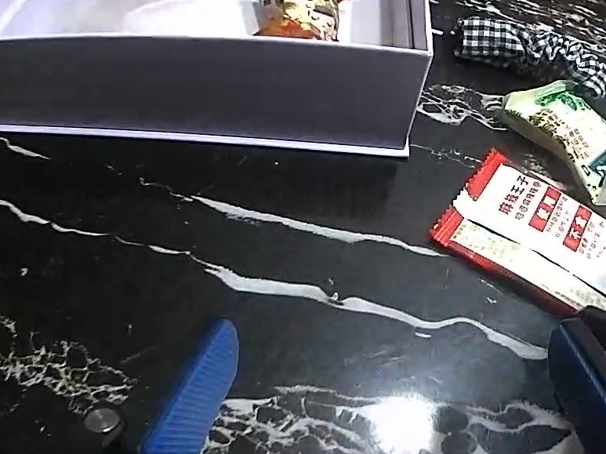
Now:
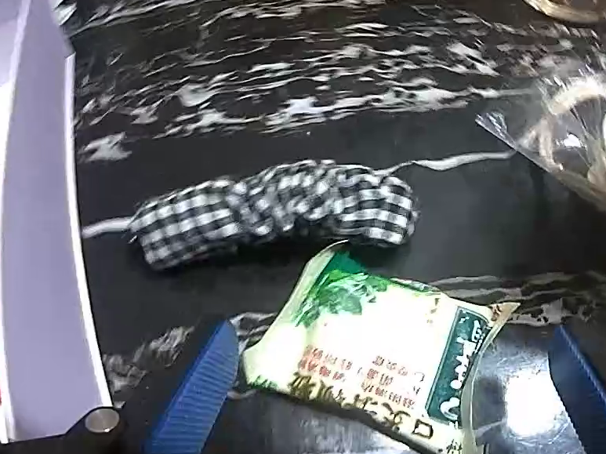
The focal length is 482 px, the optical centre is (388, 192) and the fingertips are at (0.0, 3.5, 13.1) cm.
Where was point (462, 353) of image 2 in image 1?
out of view
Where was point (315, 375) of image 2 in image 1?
[545, 117]
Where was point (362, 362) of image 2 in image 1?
[569, 126]
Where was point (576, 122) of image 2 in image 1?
out of view
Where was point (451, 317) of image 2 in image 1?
out of view
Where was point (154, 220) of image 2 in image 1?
[477, 24]
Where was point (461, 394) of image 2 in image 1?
out of view
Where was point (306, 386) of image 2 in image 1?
[538, 119]
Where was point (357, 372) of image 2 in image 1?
[566, 128]
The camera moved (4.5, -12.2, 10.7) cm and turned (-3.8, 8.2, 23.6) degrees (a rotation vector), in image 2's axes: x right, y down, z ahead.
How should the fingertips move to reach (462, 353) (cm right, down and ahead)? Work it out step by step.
Match in image 1: out of view, so can't triangulate
Estimated depth ≈ 13.0 cm
Right of the camera ≈ 2.1 cm
Down from the camera ≈ 4.6 cm
Offset = (right, down, depth) − fingertips = (2.1, 4.6, 13.0) − (0.0, 3.5, 13.1) = (2.1, 1.1, -0.1) cm
Between the fingers? maybe
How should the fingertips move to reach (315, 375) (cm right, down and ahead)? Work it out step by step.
Match in image 1: (545, 117)
Lens distortion: small
With the camera's turn undone = (545, 117) rotated by (3.8, -8.2, -23.6) degrees = (427, 45)
Shift in y = 45 − 375 = -330 px
Pixels from centre = 45 − 192 = -147 px
Depth = (focal length × move down − pixels from centre × move ahead) ÷ shift = (482 × (-12.2) − (-147) × 10.7) ÷ (-330) = (-5880.4 − (-1572.9)) ÷ (-330) = -4307.5 ÷ (-330) = 13.1 cm
Right of the camera ≈ -2.1 cm
Down from the camera ≈ 5.3 cm
Offset = (right, down, depth) − fingertips = (-2.1, 5.3, 13.1) − (0.0, 3.5, 13.1) = (-2.1, 1.8, 0.0) cm
Between the fingers? maybe
